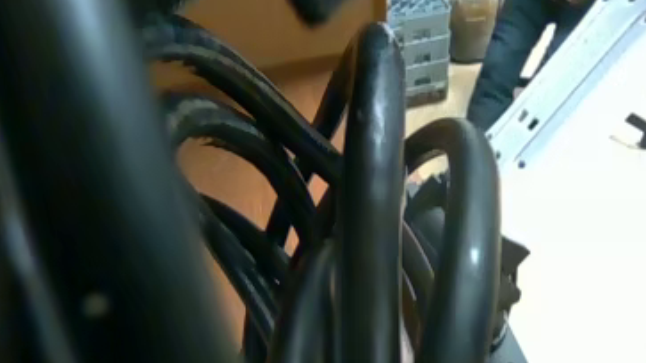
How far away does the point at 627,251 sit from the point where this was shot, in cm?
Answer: Roughly 159.7 cm from the viewpoint.
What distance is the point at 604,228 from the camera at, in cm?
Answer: Close to 167.2 cm.
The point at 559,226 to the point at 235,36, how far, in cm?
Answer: approx 122.1 cm
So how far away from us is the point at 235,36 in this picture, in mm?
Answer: Somewhere near 885 mm.
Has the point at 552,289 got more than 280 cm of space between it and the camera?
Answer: nope
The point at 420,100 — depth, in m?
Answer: Roughly 2.259 m.
